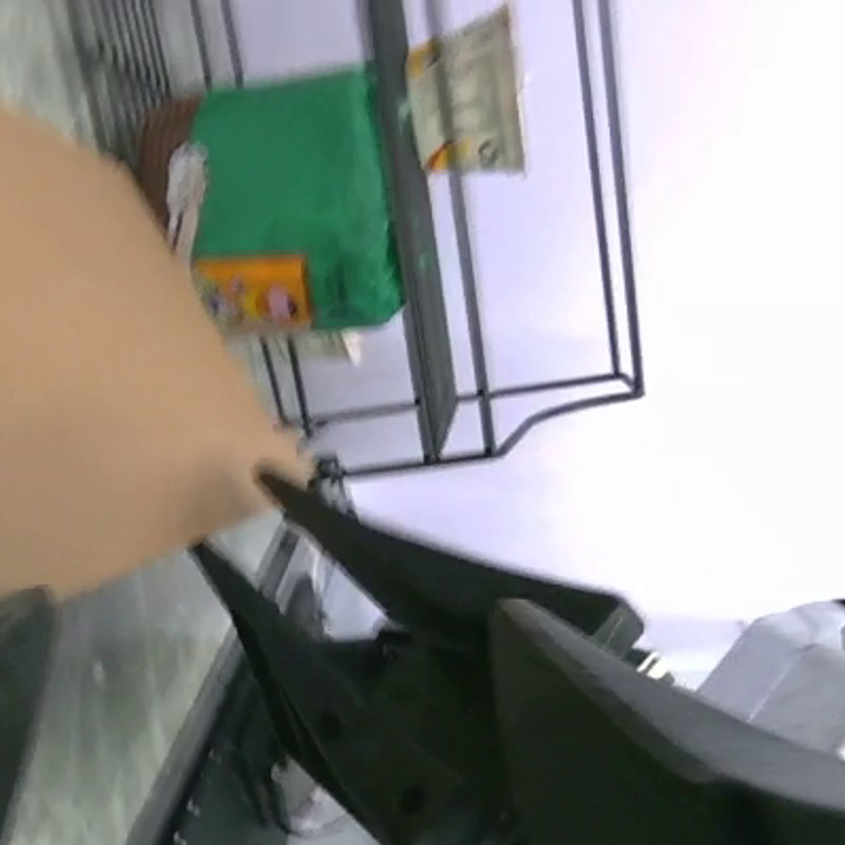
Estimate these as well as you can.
If the image is split into two equal columns numbered 0 and 1 from the right, which holds the box at pixel (1, 390), column 1 or column 0? Answer in JSON.
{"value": "column 1"}
Which way does the green bag at pixel (293, 147) travel if it's shoved inward, toward the photo's middle, left or right? Answer in JSON.
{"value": "right"}
